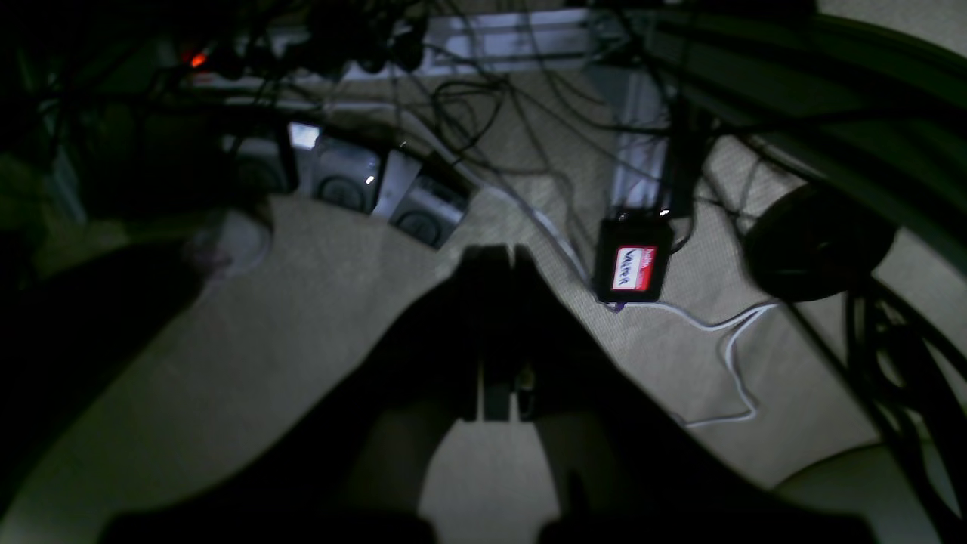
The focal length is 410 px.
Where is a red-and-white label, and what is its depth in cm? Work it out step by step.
Pixel: (632, 261)
Edges: (614, 266), (652, 270)
Apparent size = √((652 - 614)² + (270 - 266)²) = 38 px
True size ≈ 5.9 cm
Distance from the camera = focal length × true size / apparent size = 410 × 5.9 / 38 = 63.7 cm
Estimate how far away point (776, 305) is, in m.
0.78
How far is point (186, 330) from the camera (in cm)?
85.5
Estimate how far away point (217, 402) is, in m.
0.98
